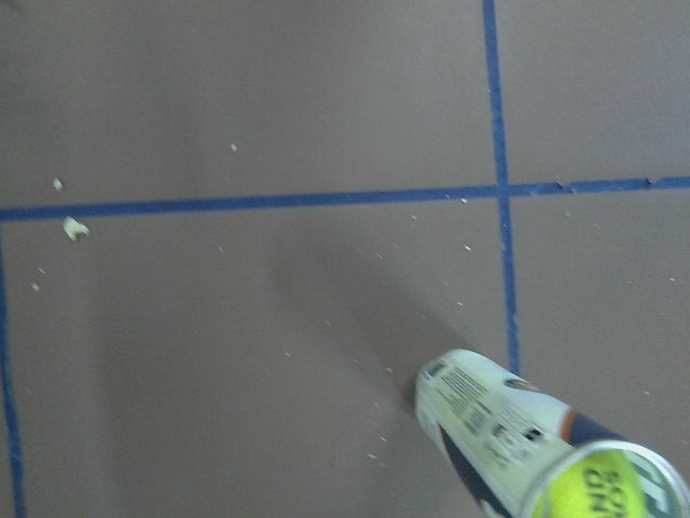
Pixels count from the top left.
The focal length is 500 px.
<question>Camera distance of the spot at pixel 233,50 in m?</question>
<answer>0.397 m</answer>
<question>Need depth of the spot at pixel 355,138 from the camera. I need it in m.</question>
<answer>0.402 m</answer>
<question>How far is the spot at pixel 257,431 from me, looking through this camera in m?</question>
<answer>0.395 m</answer>
